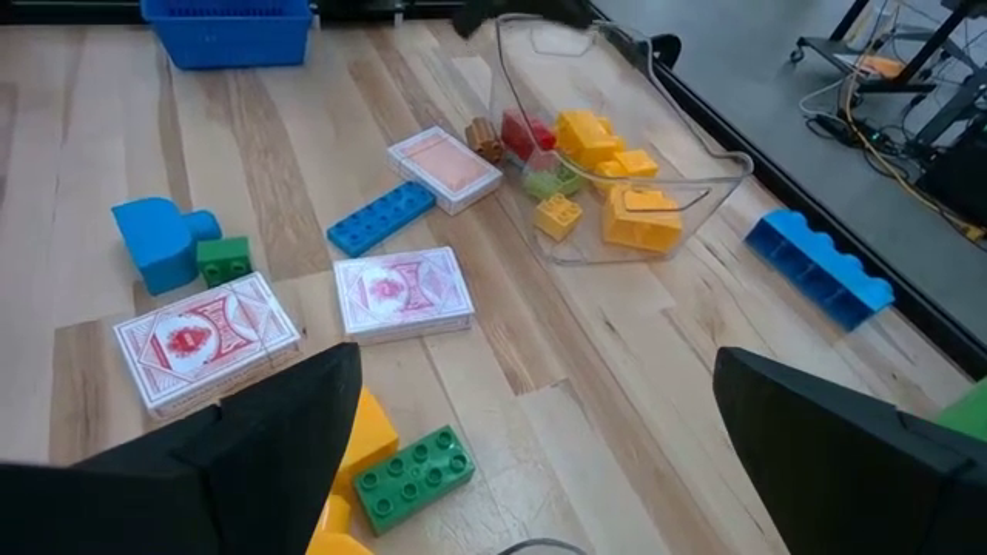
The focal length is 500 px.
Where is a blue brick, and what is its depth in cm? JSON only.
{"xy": [852, 295], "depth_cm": 44.4}
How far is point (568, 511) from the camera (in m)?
0.31
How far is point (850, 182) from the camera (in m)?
2.39
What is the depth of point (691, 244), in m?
0.49
